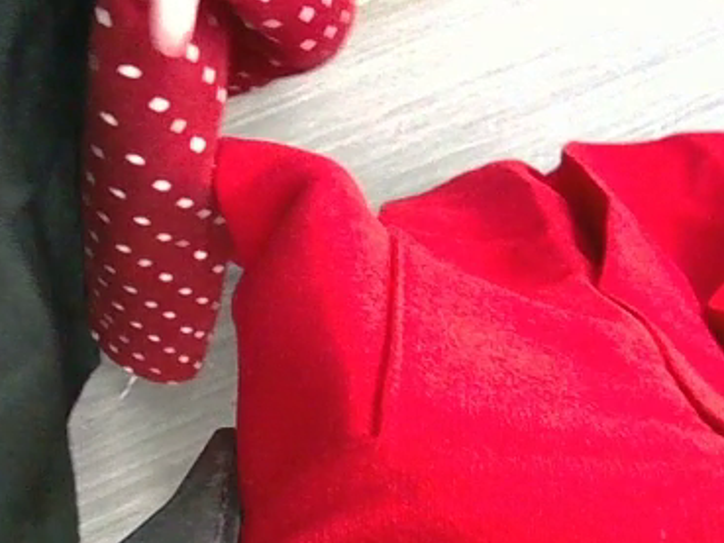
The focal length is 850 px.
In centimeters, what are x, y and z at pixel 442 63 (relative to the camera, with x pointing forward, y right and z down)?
(53.1, 4.7, -12.6)

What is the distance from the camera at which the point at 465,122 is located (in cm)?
52.2

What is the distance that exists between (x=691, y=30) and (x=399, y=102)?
19.8cm

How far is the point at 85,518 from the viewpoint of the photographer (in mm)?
417

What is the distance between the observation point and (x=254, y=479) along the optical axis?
4.38 inches

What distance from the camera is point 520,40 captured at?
1.789 ft

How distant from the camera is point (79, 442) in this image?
0.427 m

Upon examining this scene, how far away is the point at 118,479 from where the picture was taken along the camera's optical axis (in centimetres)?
42.6

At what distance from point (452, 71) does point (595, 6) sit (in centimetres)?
10.7

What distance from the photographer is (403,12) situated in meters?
0.537

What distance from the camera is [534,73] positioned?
540mm

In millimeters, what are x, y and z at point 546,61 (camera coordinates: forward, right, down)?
(544, 111, -128)

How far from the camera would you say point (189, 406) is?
44.3cm

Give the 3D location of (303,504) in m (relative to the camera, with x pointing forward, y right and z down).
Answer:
(0.101, -0.007, 0.028)
